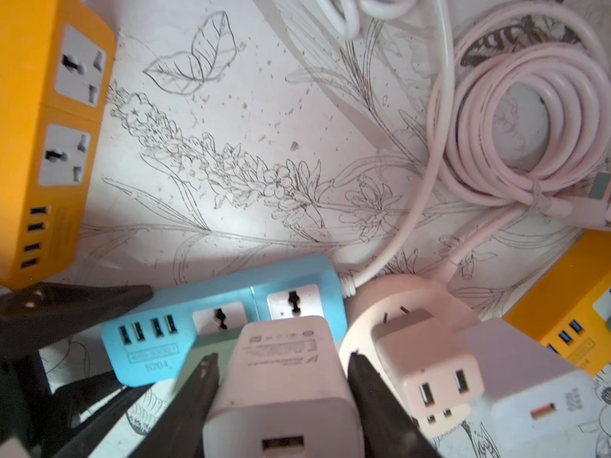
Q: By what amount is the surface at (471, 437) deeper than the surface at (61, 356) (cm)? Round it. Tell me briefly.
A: Estimated 5 cm.
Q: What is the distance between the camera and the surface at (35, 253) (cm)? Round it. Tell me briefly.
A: Roughly 14 cm.
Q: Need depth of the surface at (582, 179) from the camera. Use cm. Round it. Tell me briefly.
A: Looks like 20 cm.
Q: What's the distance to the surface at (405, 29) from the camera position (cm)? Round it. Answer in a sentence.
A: I'd estimate 18 cm.
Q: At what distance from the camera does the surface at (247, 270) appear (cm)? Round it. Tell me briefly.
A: 18 cm.
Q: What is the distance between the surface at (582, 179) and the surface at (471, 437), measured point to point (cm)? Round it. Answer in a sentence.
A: The distance is about 21 cm.
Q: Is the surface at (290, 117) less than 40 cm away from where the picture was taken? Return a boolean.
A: True
